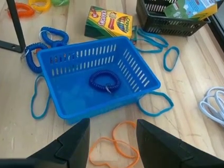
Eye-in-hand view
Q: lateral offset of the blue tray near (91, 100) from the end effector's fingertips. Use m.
It comes to 0.026 metres to the left.
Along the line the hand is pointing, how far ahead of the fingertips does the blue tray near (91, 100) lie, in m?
Around 0.162 metres forward.
